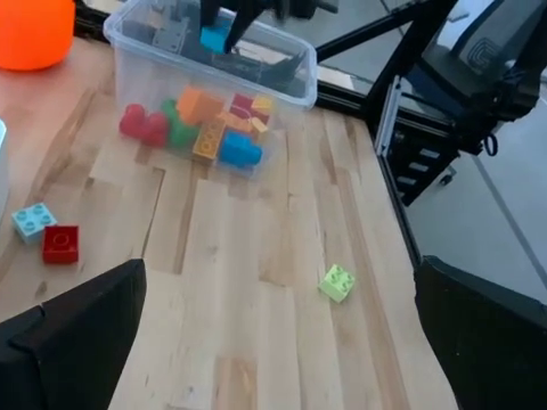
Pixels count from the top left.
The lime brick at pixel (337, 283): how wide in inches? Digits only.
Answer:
1.3
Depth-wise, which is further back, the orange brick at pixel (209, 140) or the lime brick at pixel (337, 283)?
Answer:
orange brick
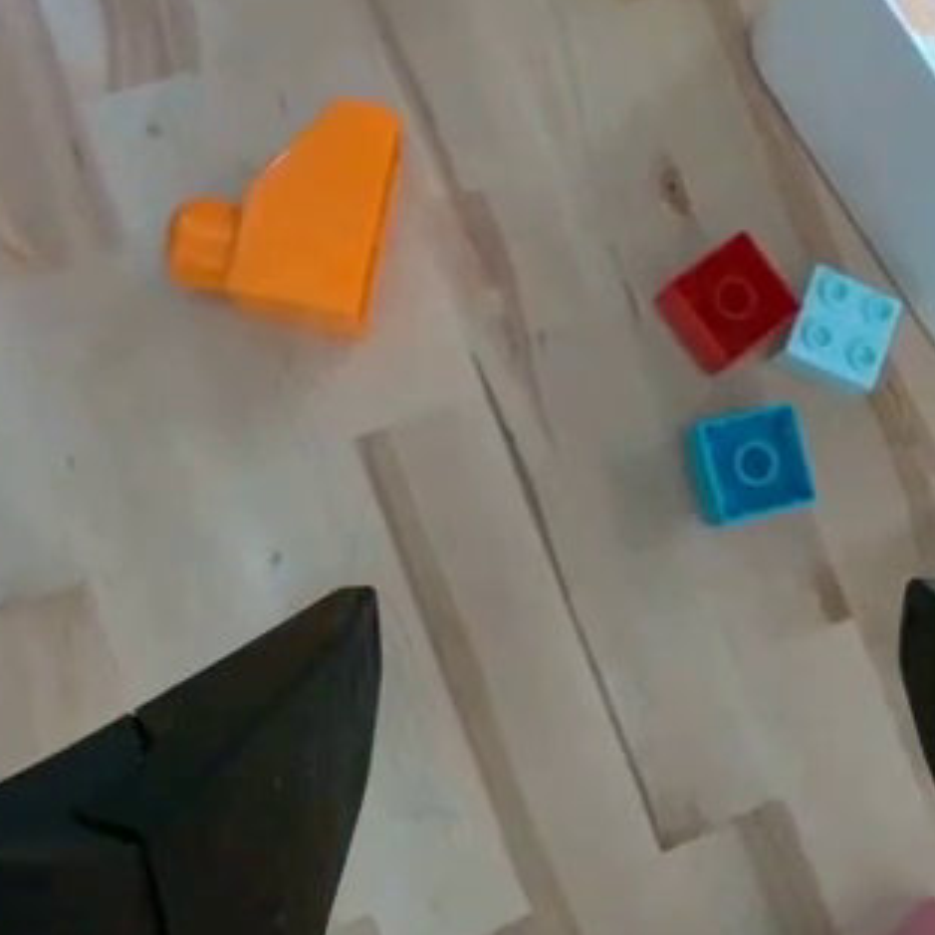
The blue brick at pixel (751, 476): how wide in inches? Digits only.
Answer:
1.4
